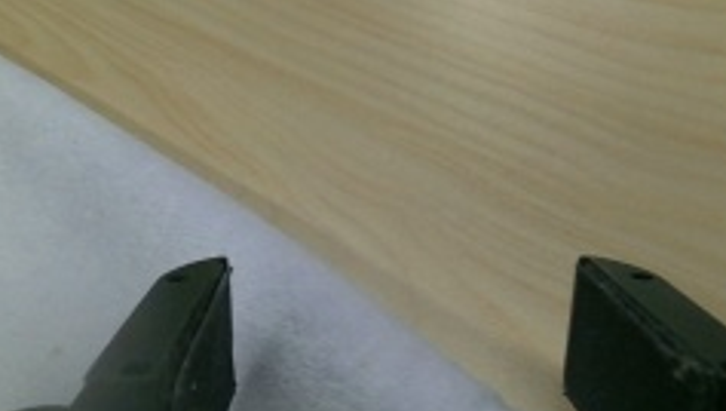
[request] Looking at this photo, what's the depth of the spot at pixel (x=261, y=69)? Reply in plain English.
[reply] The spot at pixel (x=261, y=69) has a depth from the camera of 189 mm.
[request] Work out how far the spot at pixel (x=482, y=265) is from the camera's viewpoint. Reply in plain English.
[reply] The distance between the lens and the spot at pixel (x=482, y=265) is 135 mm.
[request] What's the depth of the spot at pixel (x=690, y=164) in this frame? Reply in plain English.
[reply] Relative to the camera, the spot at pixel (x=690, y=164) sits at a depth of 139 mm.
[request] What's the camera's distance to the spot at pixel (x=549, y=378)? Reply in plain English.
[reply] The distance from the camera to the spot at pixel (x=549, y=378) is 119 mm.
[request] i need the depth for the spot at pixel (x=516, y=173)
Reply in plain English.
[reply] The camera depth at the spot at pixel (x=516, y=173) is 147 mm.
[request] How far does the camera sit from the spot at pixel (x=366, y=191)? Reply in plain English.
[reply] In camera coordinates, the spot at pixel (x=366, y=191) has a depth of 154 mm.
